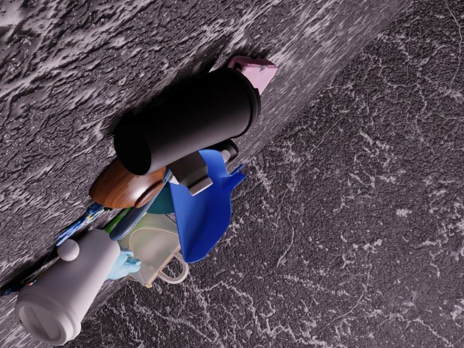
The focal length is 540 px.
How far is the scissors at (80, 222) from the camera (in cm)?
97.8
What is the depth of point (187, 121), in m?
0.703
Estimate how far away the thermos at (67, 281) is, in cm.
104.3
